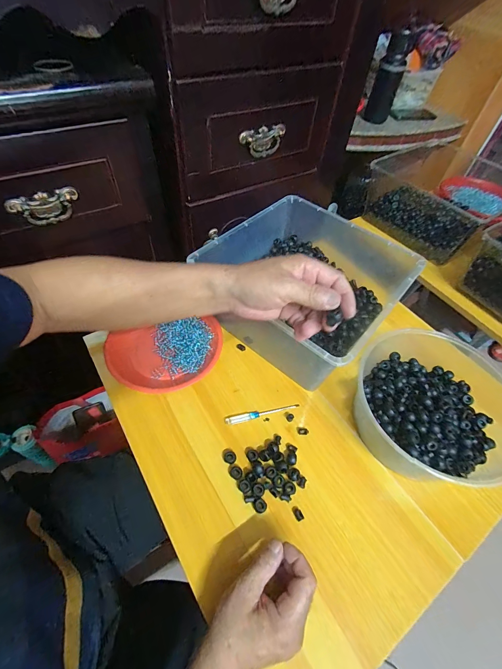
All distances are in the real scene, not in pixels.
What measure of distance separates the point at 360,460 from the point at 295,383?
0.522 ft

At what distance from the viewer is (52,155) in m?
0.414

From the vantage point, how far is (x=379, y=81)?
1.097 meters

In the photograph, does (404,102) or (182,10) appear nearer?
(182,10)

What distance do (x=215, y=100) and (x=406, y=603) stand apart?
0.718m

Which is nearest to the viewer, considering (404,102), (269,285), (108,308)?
(269,285)

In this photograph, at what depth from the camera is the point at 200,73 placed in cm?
41.5

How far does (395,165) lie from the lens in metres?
1.456

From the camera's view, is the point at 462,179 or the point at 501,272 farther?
the point at 462,179

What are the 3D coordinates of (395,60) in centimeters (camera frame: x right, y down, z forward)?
(47.9, -91.1, 101.2)

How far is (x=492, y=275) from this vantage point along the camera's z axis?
648mm

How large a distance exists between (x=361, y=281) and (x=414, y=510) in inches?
16.41

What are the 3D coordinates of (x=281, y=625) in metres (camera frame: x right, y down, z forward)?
(0.029, 0.279, 0.292)

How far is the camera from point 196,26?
14.91 inches

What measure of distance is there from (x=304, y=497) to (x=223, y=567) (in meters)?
0.136

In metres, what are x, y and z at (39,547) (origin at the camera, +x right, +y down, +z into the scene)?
(-0.232, 0.234, 0.334)

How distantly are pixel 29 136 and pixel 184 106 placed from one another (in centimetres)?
20.7

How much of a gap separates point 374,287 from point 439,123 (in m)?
1.097

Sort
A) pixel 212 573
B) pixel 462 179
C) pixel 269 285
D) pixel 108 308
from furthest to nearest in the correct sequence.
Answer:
pixel 462 179 > pixel 212 573 > pixel 108 308 > pixel 269 285

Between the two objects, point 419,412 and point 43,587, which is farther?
point 419,412

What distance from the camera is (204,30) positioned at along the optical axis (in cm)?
38.6

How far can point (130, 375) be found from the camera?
1.706 feet

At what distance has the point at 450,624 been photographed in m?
1.008
